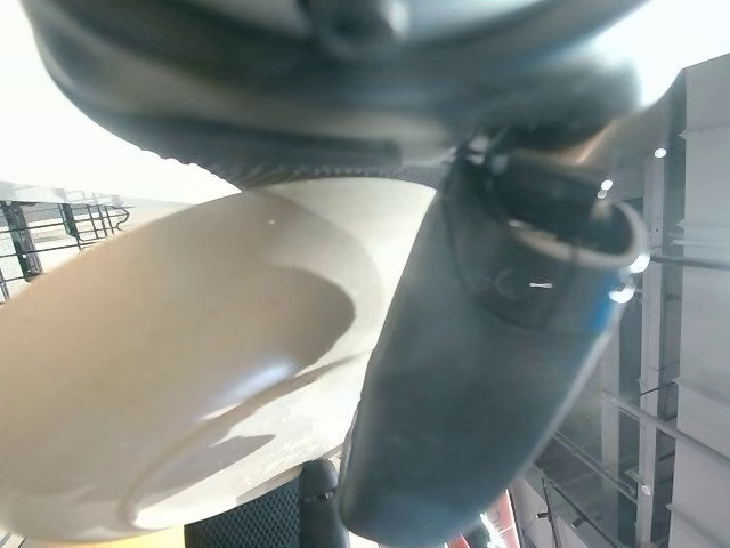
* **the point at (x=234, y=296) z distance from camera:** 9 centimeters
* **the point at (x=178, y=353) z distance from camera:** 9 centimeters
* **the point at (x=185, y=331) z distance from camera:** 9 centimeters
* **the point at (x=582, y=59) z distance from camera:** 4 centimeters
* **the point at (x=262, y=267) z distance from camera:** 9 centimeters
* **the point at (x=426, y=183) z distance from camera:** 8 centimeters
